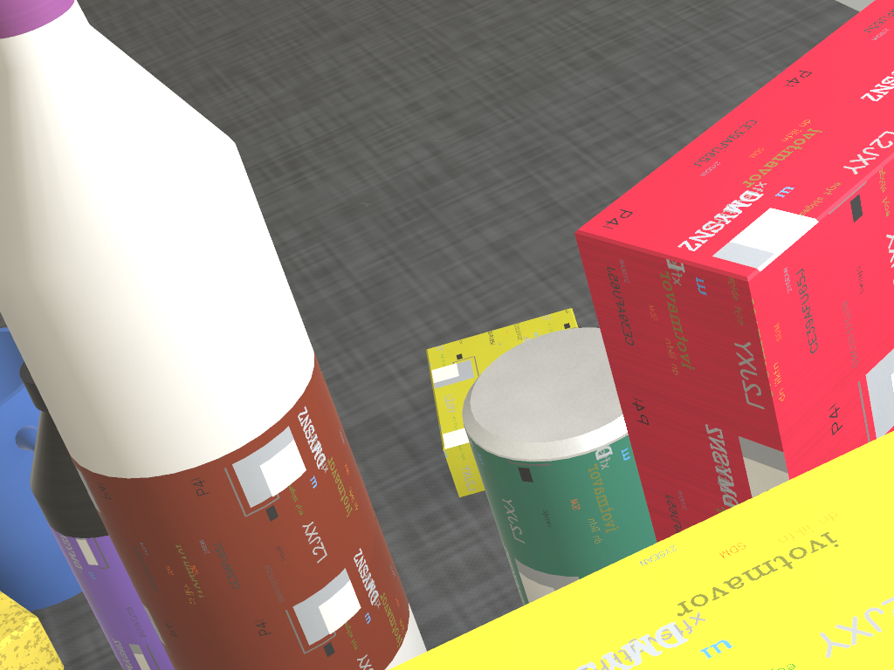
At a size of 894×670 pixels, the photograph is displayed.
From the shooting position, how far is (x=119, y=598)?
0.66m

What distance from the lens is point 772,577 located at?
10.17 inches

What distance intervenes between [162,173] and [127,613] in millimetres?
221

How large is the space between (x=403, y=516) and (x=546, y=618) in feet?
1.62

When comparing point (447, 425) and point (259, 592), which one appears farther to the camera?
point (447, 425)

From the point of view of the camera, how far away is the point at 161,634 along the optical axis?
0.61 metres

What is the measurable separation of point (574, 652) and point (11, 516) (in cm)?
52.9

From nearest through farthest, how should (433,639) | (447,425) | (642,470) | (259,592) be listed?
(642,470), (259,592), (433,639), (447,425)

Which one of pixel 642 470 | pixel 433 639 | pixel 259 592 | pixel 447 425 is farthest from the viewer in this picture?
pixel 447 425

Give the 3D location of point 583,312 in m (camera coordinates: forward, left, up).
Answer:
(0.850, -0.066, 0.011)

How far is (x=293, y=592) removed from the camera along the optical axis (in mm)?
584

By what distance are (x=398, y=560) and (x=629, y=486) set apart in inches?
6.49

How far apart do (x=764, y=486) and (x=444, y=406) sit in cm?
29.4

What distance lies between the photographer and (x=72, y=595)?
77.2 cm

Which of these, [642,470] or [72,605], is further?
[72,605]

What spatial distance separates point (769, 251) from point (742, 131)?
0.220 feet

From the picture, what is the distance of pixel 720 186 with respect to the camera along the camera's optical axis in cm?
48.2

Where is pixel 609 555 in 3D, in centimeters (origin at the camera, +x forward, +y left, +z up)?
(60.9, -5.7, -7.7)

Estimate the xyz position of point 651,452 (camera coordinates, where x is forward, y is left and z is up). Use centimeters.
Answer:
(51.8, -6.1, -3.5)

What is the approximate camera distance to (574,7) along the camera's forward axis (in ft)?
3.78

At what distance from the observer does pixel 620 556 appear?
610 mm

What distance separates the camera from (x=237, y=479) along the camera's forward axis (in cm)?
55.6
